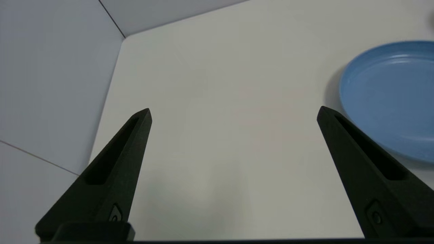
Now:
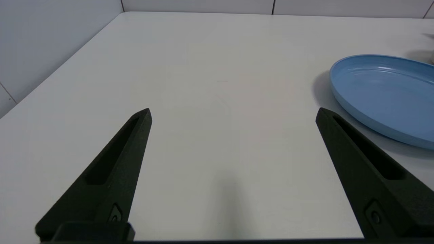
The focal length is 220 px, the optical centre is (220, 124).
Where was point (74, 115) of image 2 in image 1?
hidden
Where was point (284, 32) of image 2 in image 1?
[289, 17]
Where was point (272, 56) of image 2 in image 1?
[280, 60]
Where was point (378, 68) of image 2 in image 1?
[394, 55]
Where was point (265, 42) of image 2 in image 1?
[270, 40]
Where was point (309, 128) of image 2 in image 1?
[325, 153]
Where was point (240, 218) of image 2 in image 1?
out of view
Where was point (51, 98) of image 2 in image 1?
hidden
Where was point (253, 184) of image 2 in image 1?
[283, 224]
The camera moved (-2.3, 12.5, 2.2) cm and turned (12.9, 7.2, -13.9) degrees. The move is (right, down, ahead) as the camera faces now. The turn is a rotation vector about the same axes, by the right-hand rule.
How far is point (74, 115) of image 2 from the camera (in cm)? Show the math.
Match in image 1: hidden, so can't triangulate
Estimated depth ≈ 27.1 cm
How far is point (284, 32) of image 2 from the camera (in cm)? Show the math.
Match in image 1: (289, 17)
Lens distortion: small
Without the rotation = (289, 17) rotated by (-12.9, -7.2, 13.9) degrees = (272, 89)
Shift in y = 89 - 32 = 57 px
Pixels from centre = 89 - 124 = -35 px
Depth = (focal length * move down - pixels from centre * move ahead) / shift = (220 * 12.5 - (-35) * 2.2) / 57 = (2750 - (-77)) / 57 = 2827 / 57 = 49.6 cm
